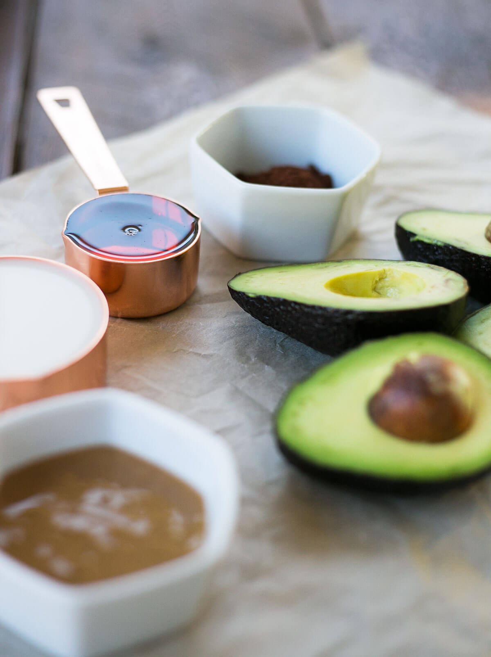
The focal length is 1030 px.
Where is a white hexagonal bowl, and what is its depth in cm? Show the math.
Pixel: (281, 206)
Opposite edges: (193, 184), (373, 177)
Span in the image = sqrt((373 - 193)^2 + (184 - 177)^2) = 180 px
Actual span: about 9.2 cm
Distance from the camera = focal length * actual span / span in the image = 1030 * 9.2 / 180 = 52.6 cm
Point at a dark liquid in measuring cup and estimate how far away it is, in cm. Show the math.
Pixel: (131, 226)
Opposite edges: (67, 224), (197, 227)
Span in the image = sqrt((197 - 67)^2 + (227 - 224)^2) = 130 px
Actual span: about 6.0 cm
Distance from the camera = focal length * actual span / span in the image = 1030 * 6.0 / 130 = 47.5 cm
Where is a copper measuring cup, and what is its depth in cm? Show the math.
Pixel: (123, 222)
Opposite edges: (50, 89), (169, 309)
Span in the image = sqrt((169 - 50)^2 + (309 - 89)^2) = 250 px
Actual span: about 11.5 cm
Distance from the camera = focal length * actual span / span in the image = 1030 * 11.5 / 250 = 47.4 cm
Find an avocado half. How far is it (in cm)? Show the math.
Pixel: (350, 299)
Opposite edges: (234, 299), (465, 299)
Span in the image = 465 - 234 = 231 px
Actual span: about 9.7 cm
Distance from the camera = focal length * actual span / span in the image = 1030 * 9.7 / 231 = 43.3 cm
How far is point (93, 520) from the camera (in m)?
0.350
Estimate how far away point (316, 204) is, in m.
0.499
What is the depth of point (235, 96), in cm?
67.6
